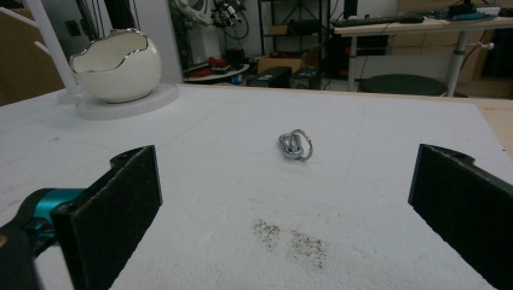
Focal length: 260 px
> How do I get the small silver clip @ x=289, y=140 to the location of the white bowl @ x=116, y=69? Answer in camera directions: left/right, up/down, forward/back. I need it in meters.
0.234 m left, 0.104 m up, 0.099 m forward.
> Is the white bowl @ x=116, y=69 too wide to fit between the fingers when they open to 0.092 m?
Yes.
